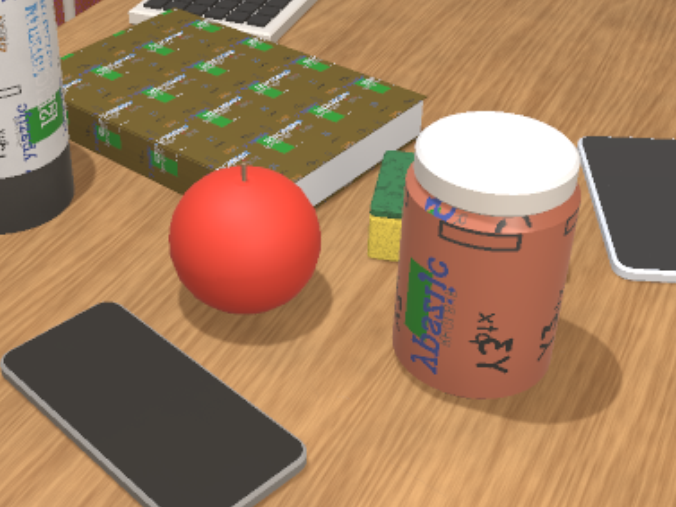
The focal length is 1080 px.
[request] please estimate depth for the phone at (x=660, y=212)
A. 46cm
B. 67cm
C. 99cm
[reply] B
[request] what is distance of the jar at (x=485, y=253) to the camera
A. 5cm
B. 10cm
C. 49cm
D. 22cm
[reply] C
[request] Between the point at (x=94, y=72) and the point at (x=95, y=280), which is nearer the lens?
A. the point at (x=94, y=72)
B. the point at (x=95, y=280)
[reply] B
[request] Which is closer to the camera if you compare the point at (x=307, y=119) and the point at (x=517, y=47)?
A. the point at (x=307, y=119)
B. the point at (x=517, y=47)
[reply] A
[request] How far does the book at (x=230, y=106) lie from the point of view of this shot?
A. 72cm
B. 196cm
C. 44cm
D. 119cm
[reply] A
